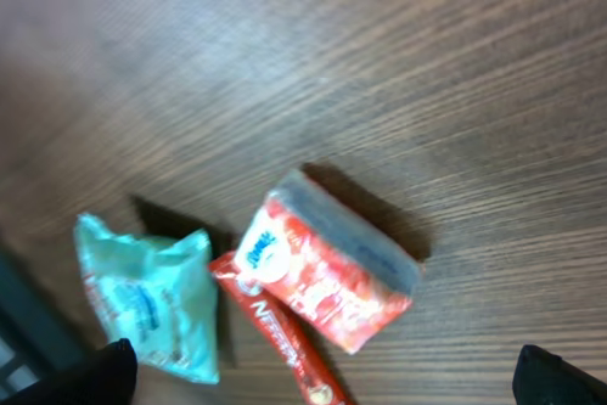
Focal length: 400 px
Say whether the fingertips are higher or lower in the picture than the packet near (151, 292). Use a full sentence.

In the picture, the fingertips appear lower than the packet near (151, 292).

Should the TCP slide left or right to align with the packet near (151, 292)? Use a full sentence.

To bring the tool in line with the packet near (151, 292), nudge it left.

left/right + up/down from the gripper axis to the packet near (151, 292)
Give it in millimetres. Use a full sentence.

The in-plane displacement from the gripper axis to the packet near (151, 292) amounts to 96mm to the left and 56mm down.

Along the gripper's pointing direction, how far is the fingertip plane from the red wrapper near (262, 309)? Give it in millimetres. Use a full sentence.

The forward distance from the fingertips along the tool axis to the red wrapper near (262, 309) is 106mm.

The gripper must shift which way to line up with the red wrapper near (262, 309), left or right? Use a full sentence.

From the hand's current position, the red wrapper near (262, 309) is to the left.

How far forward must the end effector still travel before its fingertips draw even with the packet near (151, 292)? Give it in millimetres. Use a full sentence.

The approach depth from the fingertips to the packet near (151, 292) is about 107mm.

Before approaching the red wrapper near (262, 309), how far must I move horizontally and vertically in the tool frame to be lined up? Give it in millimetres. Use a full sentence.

The in-plane displacement from the gripper axis to the red wrapper near (262, 309) amounts to 35mm to the left and 66mm down.

